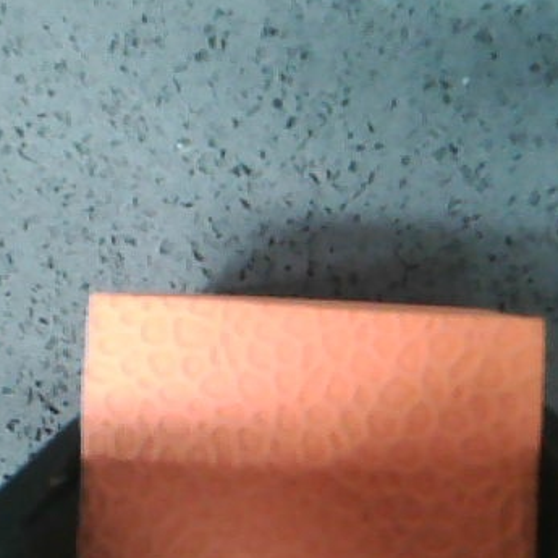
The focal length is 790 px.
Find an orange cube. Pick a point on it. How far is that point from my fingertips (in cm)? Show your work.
Where the fingertips would meet: at (311, 468), depth ≈ 11.7 cm
Orange cube: at (312, 481), depth ≈ 9.5 cm
Ahead = object depth - fingertip depth = 9.5 - 11.7 = -2.2 cm
Right of the fingertips ≈ 0.0 cm
Down from the fingertips ≈ -0.4 cm
Straight-line distance = √(ahead² + right² + down²) = √((-2.2)² + 0.0² + (-0.4)²) = 2.2 cm
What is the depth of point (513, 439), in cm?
9.5
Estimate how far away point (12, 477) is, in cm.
9.2
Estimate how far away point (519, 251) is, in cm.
16.4
